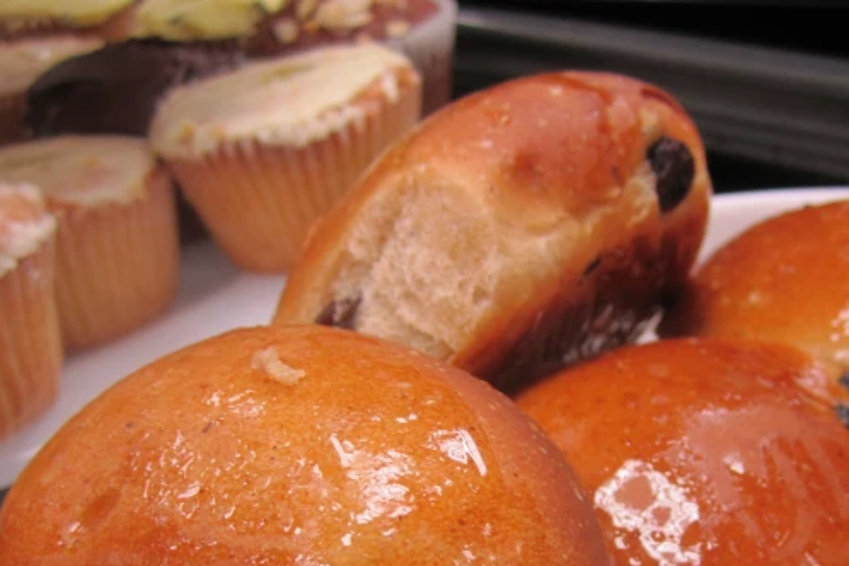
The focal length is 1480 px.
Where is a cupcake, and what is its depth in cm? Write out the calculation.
Pixel: (92, 225)
Endpoints: (14, 147), (167, 307)
Span in pixels = sqrt((167 - 14)^2 + (307 - 147)^2) = 221 px
Physical span ≈ 5.5 cm
Distance = focal length * physical span / span in pixels = 1480 * 5.5 / 221 = 36.8 cm
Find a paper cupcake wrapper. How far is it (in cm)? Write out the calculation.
Pixel: (287, 183)
Endpoints: (207, 227), (418, 111)
Span in pixels = sqrt((418 - 207)^2 + (227 - 111)^2) = 241 px
Physical span ≈ 6.3 cm
Distance = focal length * physical span / span in pixels = 1480 * 6.3 / 241 = 38.7 cm
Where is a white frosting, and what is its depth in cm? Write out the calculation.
Pixel: (277, 101)
Endpoints: (150, 135), (410, 63)
Span in pixels = sqrt((410 - 150)^2 + (135 - 63)^2) = 270 px
Physical span ≈ 7.0 cm
Distance = focal length * physical span / span in pixels = 1480 * 7.0 / 270 = 38.4 cm
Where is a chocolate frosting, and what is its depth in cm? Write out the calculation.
Pixel: (120, 86)
Endpoints: (28, 115), (237, 48)
Span in pixels = sqrt((237 - 28)^2 + (115 - 48)^2) = 219 px
Physical span ≈ 5.8 cm
Distance = focal length * physical span / span in pixels = 1480 * 5.8 / 219 = 39.2 cm
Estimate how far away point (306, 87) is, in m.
0.388
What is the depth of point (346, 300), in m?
0.270
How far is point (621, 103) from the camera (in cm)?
27.2
